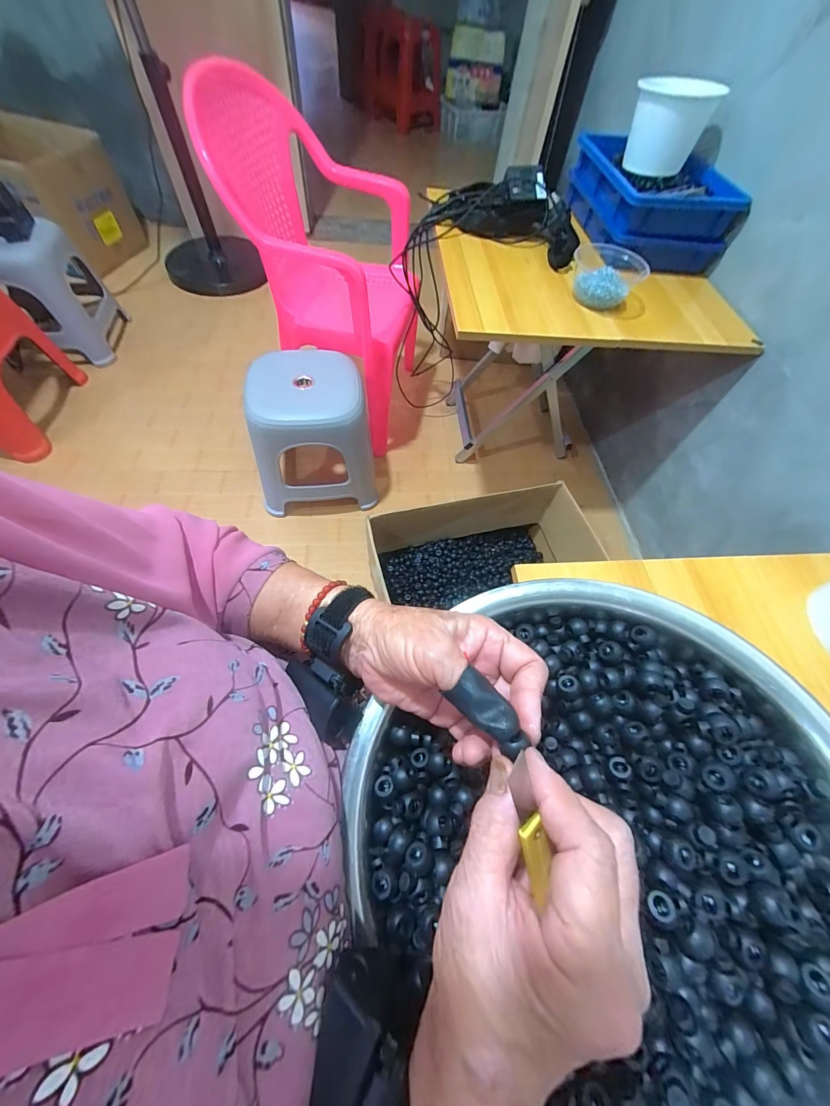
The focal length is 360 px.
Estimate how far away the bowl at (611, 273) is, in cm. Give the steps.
Endpoints: (574, 275), (650, 274)
Real span: about 14.4 cm
Apparent span = sqrt((650 - 574)^2 + (275 - 274)^2) = 76 px
Depth = focal length * real span / apparent span = 360 * 14.4 / 76 = 68.2 cm
